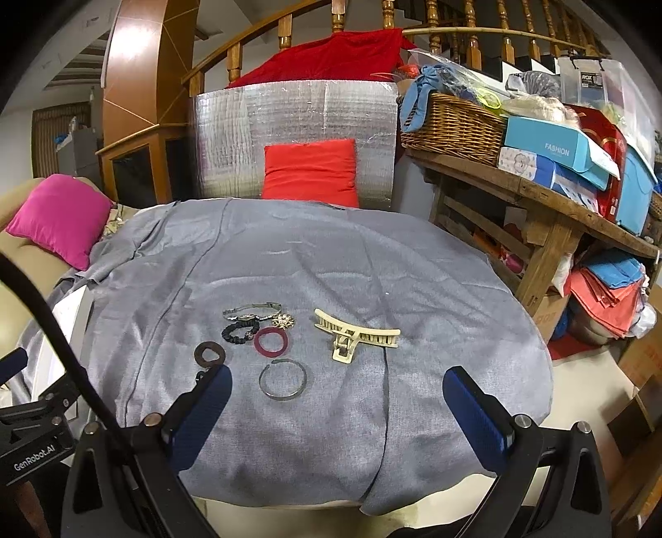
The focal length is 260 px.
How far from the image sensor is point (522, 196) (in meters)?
0.421

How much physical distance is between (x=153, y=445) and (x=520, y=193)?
0.600 metres

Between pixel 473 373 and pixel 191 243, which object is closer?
pixel 473 373

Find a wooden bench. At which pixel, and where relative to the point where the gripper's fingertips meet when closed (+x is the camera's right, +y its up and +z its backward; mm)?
(538, 195), offset (430, 241, -253)

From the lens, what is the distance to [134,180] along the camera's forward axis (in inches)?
33.51

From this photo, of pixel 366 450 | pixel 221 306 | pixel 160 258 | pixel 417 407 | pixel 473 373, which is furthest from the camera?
pixel 160 258

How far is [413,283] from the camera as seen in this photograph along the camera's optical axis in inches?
19.53

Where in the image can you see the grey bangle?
(282, 379)

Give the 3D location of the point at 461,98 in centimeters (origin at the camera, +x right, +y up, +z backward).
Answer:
(39.0, 60.0, -54.5)

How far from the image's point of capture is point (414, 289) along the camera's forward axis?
478 millimetres

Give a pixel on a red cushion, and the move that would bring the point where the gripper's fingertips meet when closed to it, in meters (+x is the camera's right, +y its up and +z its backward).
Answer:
[310,172], offset (-0.104, 0.536, -0.853)

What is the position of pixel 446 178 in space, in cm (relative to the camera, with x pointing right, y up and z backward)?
(54.5, 55.6, -107.9)

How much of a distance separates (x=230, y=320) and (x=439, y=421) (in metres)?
0.348

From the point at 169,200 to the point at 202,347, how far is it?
983 mm

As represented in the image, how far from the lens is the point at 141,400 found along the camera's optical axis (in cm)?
26.1

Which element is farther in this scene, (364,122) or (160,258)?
(364,122)

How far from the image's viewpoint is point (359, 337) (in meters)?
0.343

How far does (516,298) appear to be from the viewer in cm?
61.4

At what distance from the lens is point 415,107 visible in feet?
2.092

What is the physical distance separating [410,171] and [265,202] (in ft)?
2.419
